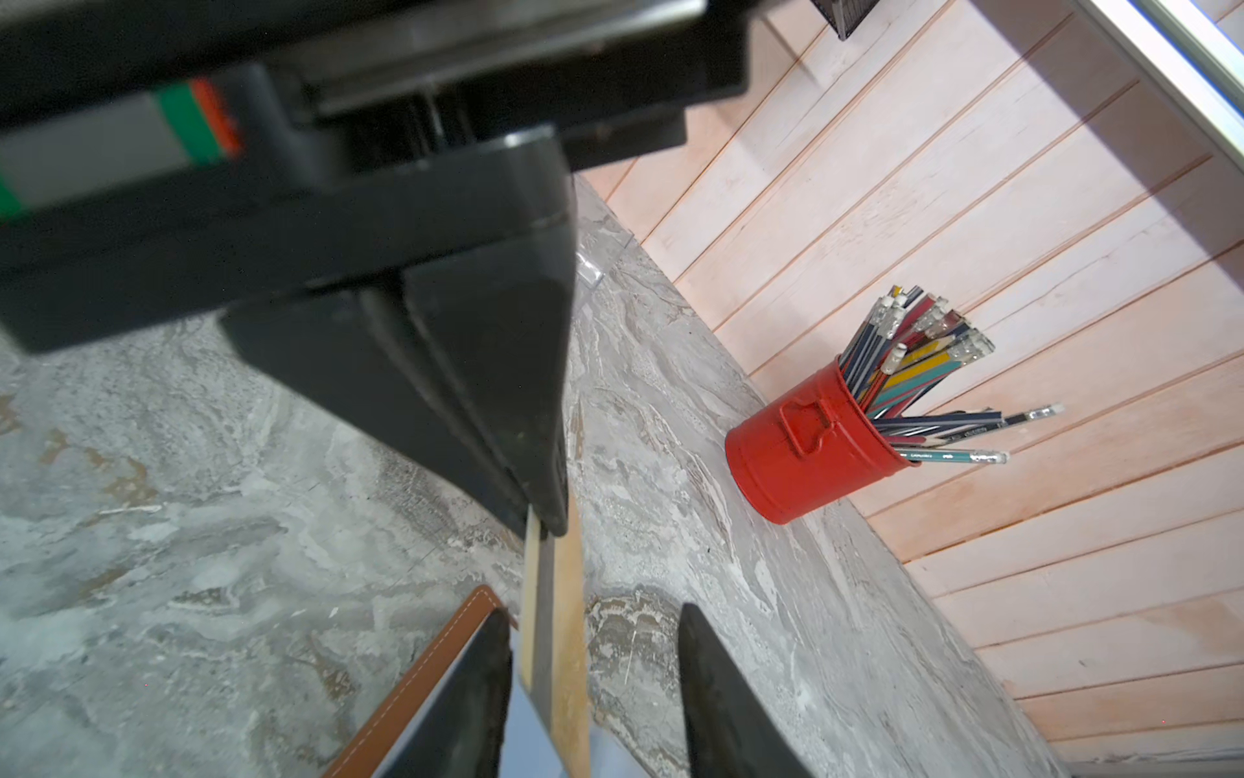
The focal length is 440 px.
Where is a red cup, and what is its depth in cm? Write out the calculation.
Location: (810, 449)
Edge pixels: (747, 499), (867, 418)
Apparent span = √((867 - 747)² + (499 - 418)²) = 145 px
Actual span ≈ 11.3 cm
Distance from the camera = focal length · actual span / apparent span = 440 · 11.3 / 145 = 34.3 cm
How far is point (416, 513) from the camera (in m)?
0.210
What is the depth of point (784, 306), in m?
0.510
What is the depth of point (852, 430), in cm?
31.5
